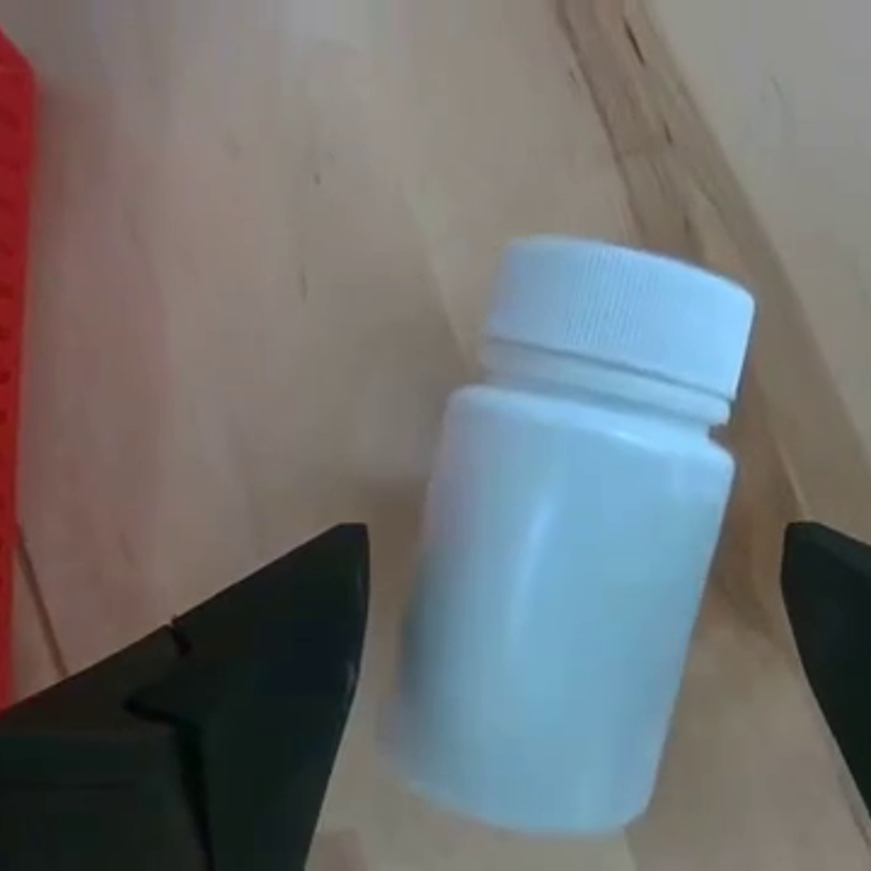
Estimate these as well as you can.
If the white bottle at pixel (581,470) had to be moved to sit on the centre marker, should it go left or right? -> left
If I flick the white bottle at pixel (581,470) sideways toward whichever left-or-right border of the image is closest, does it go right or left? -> right
